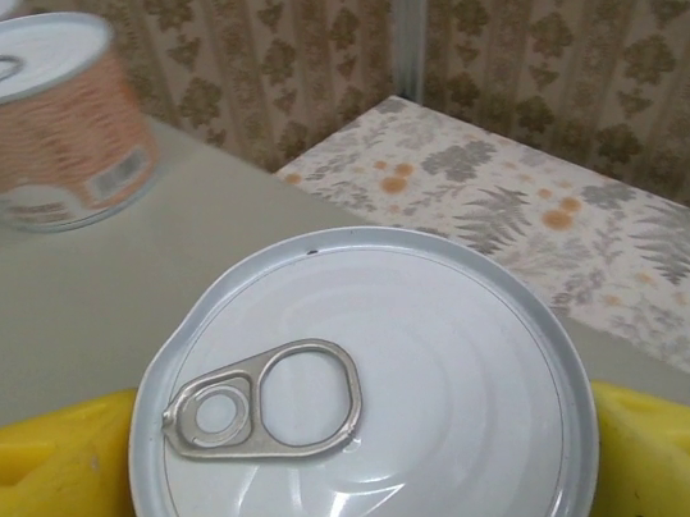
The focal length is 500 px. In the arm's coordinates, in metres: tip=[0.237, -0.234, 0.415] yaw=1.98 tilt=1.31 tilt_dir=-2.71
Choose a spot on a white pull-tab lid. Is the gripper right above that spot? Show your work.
White pull-tab lid: at (365, 385)
Where the gripper would land: (359, 408)
Error right in the image ≈ 0.002 m
Error up in the image ≈ -0.004 m
Image right, in the arm's axes = (cos(yaw), sin(yaw)) = (cos(1.98), sin(1.98)) = (-0.398, 0.917)
Image up, in the arm's axes = (-sin(yaw), cos(yaw)) = (-0.917, -0.398)
Move = error right * image right + error up * image up = 0.002 * (-0.398, 0.917) + (-0.004) * (-0.917, -0.398) = (0.003, 0.003) m
Target = tip + move = (0.237, -0.234) + (0.003, 0.003) = (0.240, -0.231) m
Distance to move = sqrt(0.003^2 + 0.003^2) = 0.004 m
Lined up (within 0.02 m)? 0.004 < 0.02, so yes
